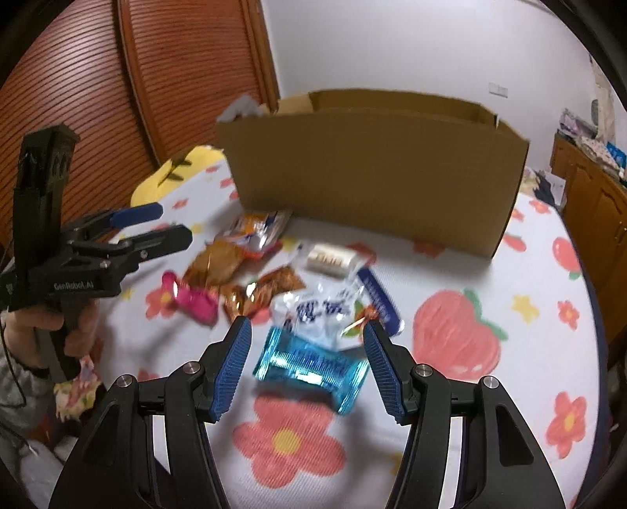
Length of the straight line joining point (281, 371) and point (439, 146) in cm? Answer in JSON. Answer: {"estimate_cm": 19}
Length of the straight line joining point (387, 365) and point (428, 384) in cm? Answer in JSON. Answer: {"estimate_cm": 2}
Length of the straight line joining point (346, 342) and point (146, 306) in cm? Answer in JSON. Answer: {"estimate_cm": 20}
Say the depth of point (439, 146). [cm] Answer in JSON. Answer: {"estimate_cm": 15}
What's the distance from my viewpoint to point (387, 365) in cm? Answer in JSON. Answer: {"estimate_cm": 8}
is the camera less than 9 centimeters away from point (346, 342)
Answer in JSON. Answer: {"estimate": false}
